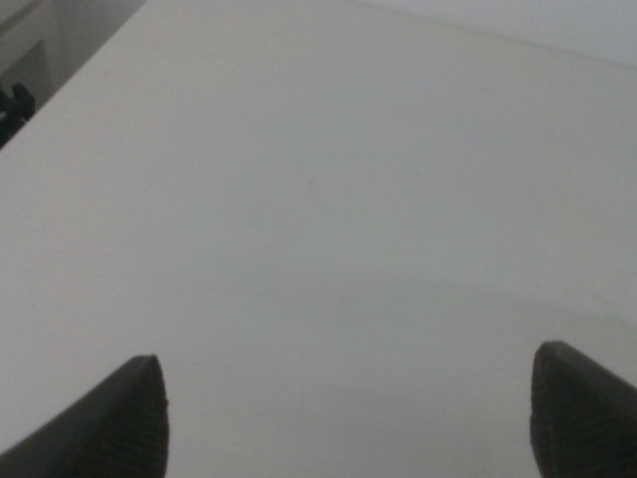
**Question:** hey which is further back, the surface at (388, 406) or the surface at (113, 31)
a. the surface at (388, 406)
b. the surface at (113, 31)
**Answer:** b

